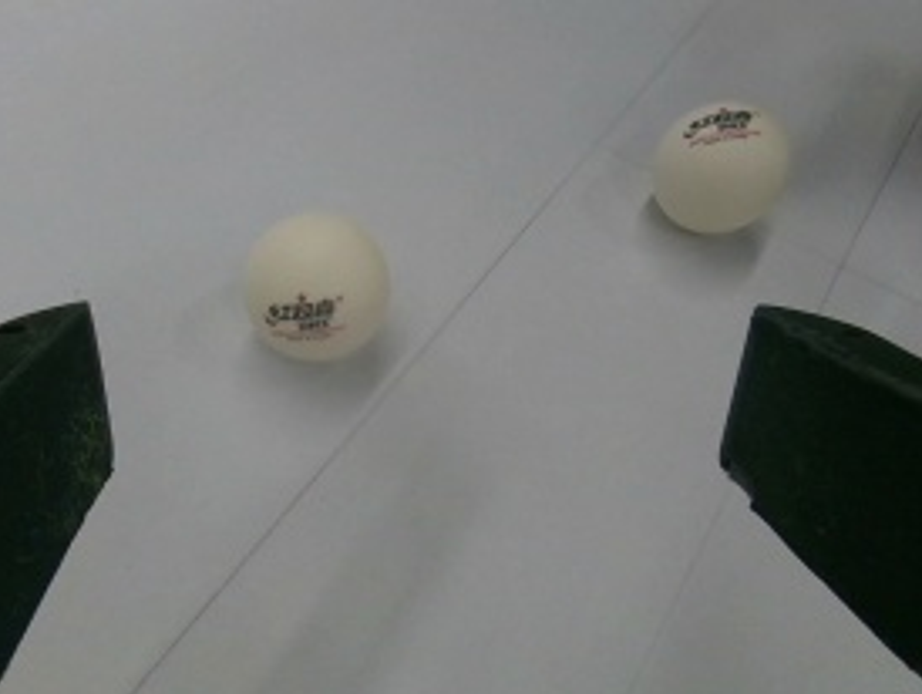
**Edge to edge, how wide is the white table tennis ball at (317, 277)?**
It's about 1.4 in across.

